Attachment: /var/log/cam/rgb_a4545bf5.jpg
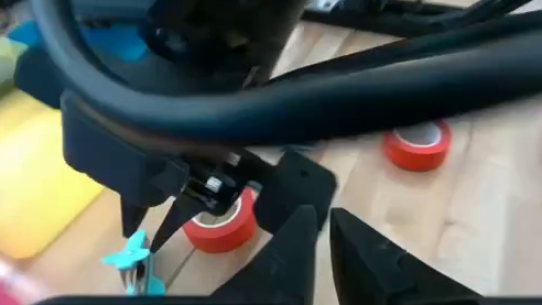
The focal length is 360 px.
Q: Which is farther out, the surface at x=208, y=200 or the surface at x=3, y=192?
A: the surface at x=3, y=192
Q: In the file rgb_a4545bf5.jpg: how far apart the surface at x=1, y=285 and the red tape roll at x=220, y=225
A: approximately 7.2 inches
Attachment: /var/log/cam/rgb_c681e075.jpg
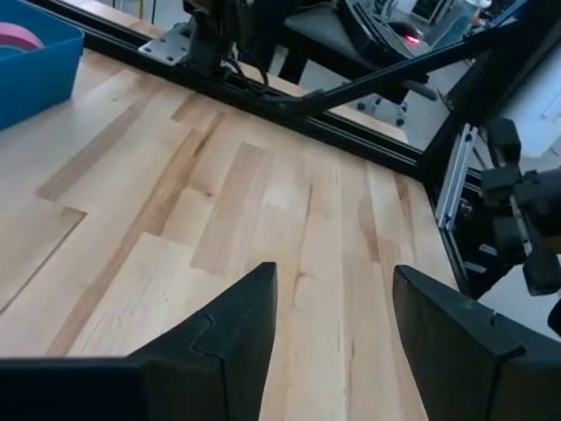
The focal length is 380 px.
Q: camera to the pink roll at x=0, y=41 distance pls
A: approximately 13.5 inches
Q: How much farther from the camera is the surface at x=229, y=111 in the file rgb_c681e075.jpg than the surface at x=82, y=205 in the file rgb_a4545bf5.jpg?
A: 7.5 inches
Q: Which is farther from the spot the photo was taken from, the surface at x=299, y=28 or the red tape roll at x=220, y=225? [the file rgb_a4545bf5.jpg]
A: the surface at x=299, y=28
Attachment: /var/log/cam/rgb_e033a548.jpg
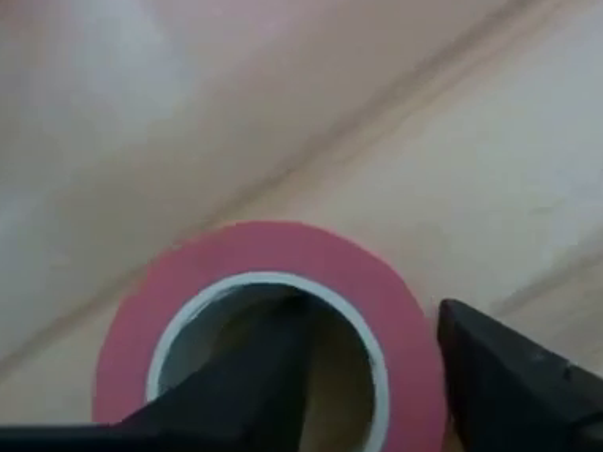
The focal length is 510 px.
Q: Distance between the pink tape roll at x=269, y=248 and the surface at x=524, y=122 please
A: approximately 2.7 inches
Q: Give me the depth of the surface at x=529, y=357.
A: approximately 2.9 inches
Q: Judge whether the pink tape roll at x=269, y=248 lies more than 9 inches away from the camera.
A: no
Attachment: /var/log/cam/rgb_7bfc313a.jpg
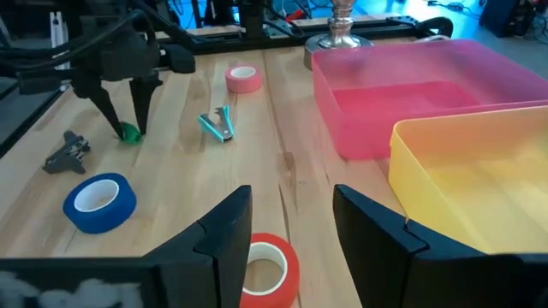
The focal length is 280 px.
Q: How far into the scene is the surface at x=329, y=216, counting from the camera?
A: approximately 10.9 inches
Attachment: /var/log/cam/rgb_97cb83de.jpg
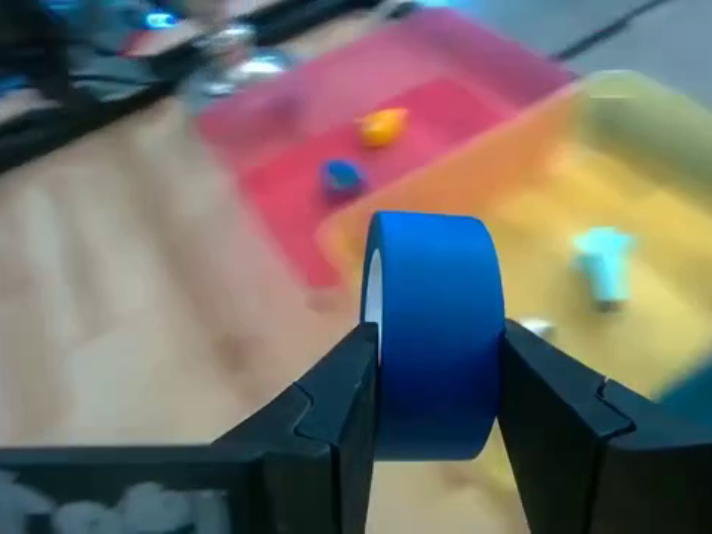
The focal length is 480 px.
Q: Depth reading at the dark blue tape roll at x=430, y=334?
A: approximately 3.7 inches
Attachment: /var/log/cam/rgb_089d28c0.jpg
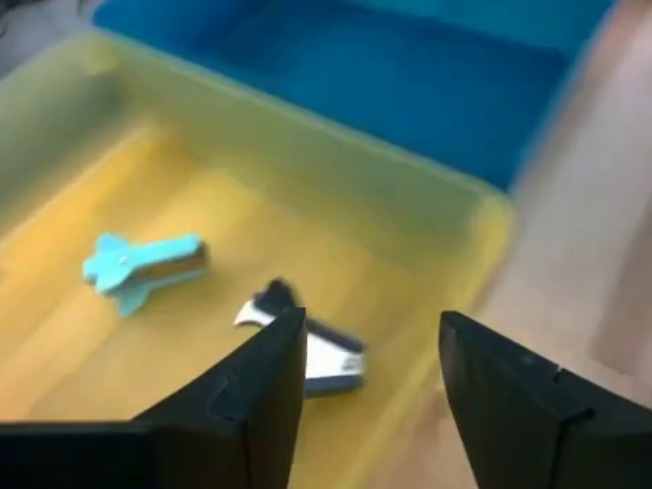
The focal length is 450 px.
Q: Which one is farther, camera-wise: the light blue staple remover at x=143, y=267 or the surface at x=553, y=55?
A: the surface at x=553, y=55
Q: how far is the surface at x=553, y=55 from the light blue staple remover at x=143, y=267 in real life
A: approximately 10.8 inches
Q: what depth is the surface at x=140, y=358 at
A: approximately 8.2 inches
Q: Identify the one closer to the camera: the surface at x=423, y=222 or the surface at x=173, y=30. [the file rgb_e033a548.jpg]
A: the surface at x=423, y=222
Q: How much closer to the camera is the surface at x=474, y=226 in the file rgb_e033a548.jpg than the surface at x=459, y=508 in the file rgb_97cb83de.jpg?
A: 5.2 inches
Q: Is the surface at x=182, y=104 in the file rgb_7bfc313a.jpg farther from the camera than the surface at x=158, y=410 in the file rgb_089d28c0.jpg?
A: yes
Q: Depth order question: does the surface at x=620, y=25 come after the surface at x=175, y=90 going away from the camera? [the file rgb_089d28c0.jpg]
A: yes
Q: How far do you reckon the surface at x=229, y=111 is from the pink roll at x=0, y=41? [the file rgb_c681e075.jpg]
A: approximately 9.8 inches
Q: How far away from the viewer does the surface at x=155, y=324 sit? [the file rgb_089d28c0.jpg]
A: approximately 8.6 inches
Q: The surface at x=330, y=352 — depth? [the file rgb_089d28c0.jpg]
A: approximately 7.1 inches
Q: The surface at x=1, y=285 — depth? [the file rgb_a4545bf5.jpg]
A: approximately 11.5 inches
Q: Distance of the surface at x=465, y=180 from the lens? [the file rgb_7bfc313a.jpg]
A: approximately 11.8 inches
